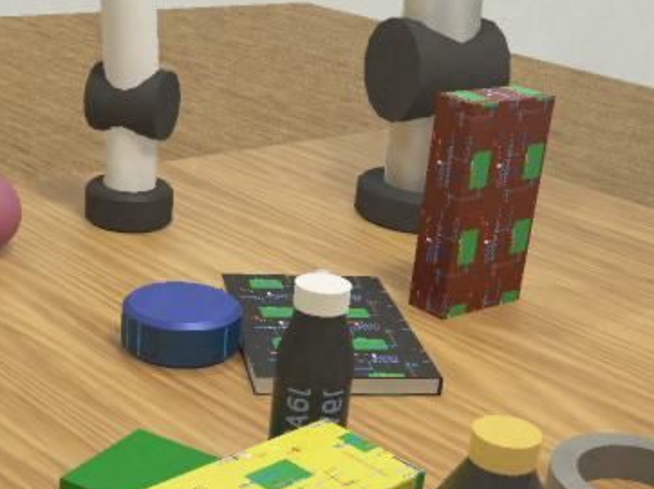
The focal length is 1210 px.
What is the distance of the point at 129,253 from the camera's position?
40.76 inches

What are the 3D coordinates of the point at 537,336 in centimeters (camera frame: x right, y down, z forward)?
(16.5, 7.2, 95.1)

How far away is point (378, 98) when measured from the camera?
1.165m

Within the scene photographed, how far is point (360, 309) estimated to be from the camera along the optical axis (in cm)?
92.9

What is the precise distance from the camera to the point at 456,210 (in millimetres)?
933

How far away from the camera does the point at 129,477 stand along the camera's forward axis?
670mm

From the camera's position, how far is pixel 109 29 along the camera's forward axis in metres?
1.030

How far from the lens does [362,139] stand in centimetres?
149.0

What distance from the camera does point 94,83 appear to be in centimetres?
105.8

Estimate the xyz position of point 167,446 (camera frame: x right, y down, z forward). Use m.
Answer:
(-0.095, 0.120, 0.708)

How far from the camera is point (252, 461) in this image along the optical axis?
1.851 feet
